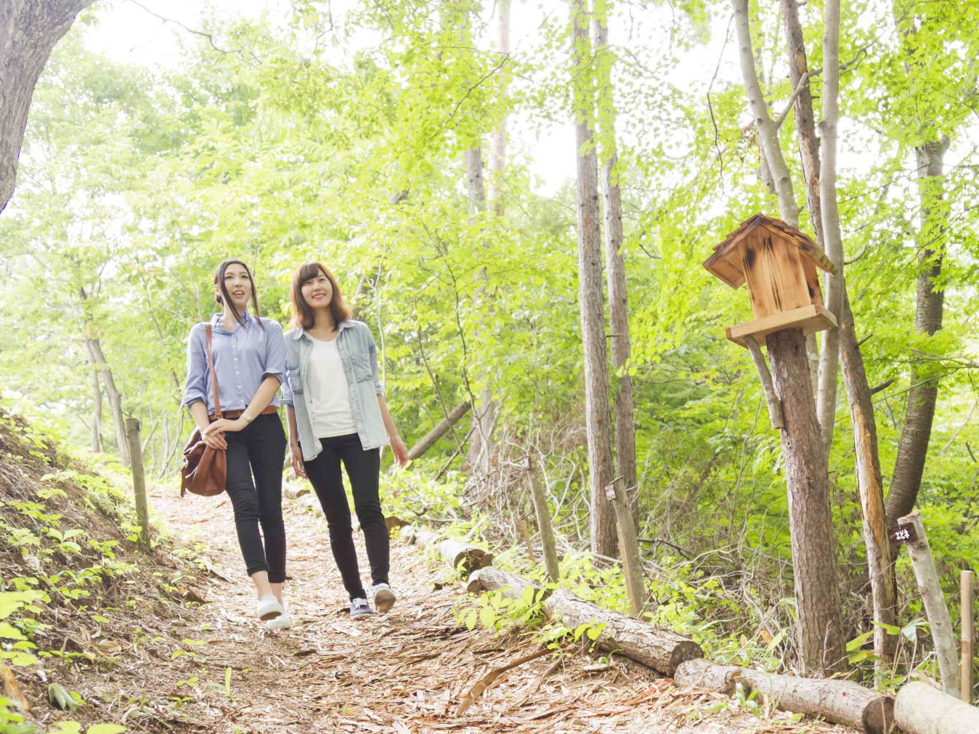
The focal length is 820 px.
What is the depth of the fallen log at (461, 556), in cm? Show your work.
Edge pixels: (437, 542), (488, 566)
Real span ≈ 38.6 cm
Span in pixels = √((488 - 437)² + (566 - 542)²) = 56 px
Depth = focal length × real span / span in pixels = 820 × 38.6 / 56 = 565.2 cm
